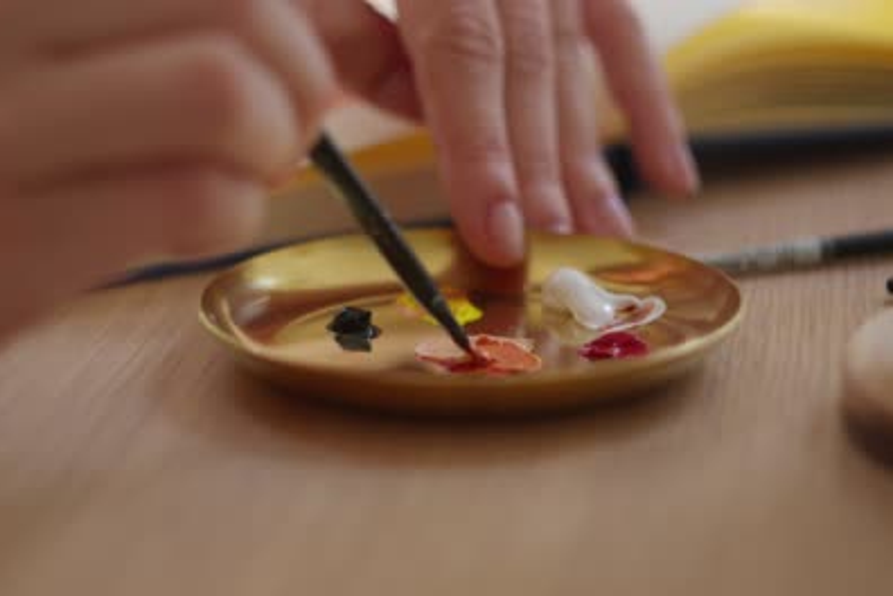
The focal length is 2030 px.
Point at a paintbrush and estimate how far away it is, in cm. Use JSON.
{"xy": [386, 235], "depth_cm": 45.7}
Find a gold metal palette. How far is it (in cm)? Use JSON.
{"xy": [508, 305], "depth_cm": 50.2}
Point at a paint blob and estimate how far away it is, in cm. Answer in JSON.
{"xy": [485, 355], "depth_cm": 45.6}
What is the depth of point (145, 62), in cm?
37.9
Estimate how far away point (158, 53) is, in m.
0.380
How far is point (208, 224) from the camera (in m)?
0.391
